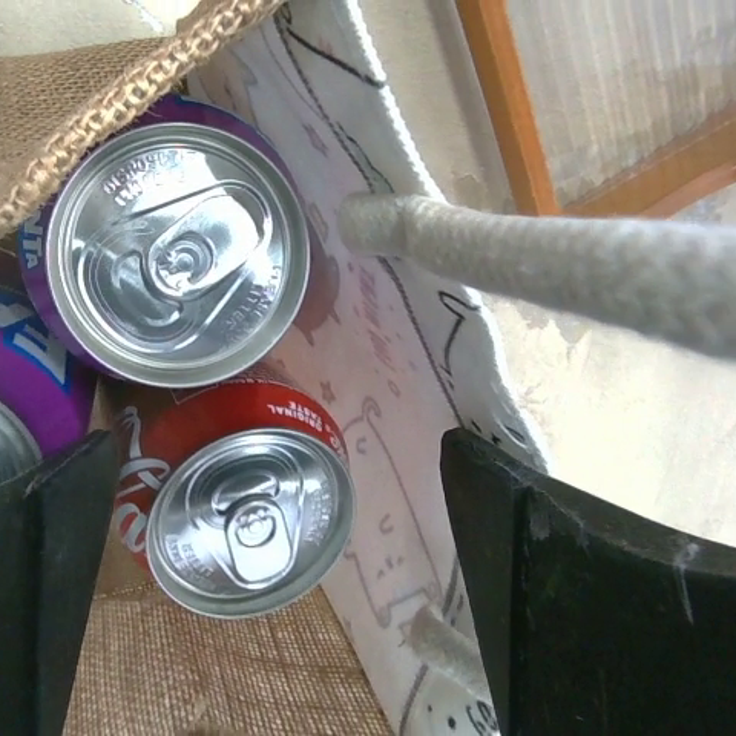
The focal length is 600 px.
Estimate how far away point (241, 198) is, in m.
0.12
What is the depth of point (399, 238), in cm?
9.1
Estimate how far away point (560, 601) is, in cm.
8.6
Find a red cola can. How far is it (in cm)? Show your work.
Location: (244, 529)
Edge pixels: (118, 507), (349, 478)
Size in the image = √((349 − 118)² + (507 − 478)²) = 233 px
Real size ≈ 5.8 cm
Distance = focal length × real size / size in the image = 600 × 5.8 / 233 = 14.9 cm
